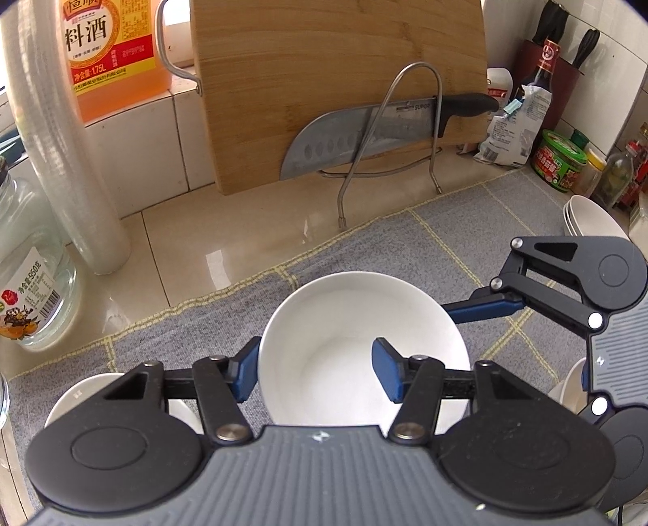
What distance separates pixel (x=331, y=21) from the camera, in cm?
Roughly 17.4 centimetres
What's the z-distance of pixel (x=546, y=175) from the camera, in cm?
Roughly 41.1 centimetres
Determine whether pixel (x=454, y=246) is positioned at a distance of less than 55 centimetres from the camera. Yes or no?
Yes
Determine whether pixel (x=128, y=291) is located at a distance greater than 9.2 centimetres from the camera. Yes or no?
Yes
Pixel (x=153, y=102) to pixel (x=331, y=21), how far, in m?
Roughly 0.159 metres
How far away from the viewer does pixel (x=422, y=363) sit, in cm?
Roughly 10.3 centimetres
